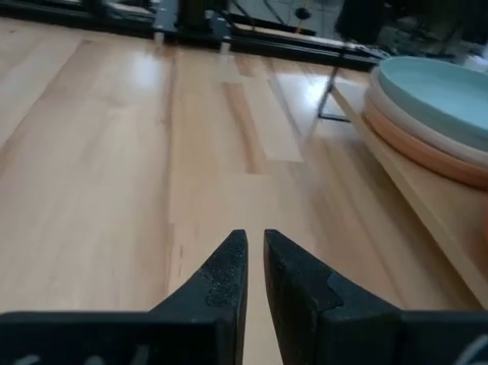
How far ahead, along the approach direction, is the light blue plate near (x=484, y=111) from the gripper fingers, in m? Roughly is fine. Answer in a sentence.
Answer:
The fingertips would come level with the light blue plate near (x=484, y=111) after a forward move of 0.23 m.
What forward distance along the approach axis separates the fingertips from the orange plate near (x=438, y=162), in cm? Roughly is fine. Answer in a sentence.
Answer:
The forward distance from the fingertips along the gripper's pointing direction to the orange plate near (x=438, y=162) is 16 cm.
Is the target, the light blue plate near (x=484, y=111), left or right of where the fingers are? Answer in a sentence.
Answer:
To center on the light blue plate near (x=484, y=111), the arm must translate right.
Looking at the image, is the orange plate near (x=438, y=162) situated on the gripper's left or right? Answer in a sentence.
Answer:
Compared with the jaws, the orange plate near (x=438, y=162) is off to the right.
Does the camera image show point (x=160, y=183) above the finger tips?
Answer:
Yes.
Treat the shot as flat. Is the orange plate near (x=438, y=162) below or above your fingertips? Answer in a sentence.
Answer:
In the shot, the orange plate near (x=438, y=162) is above the fingertips.
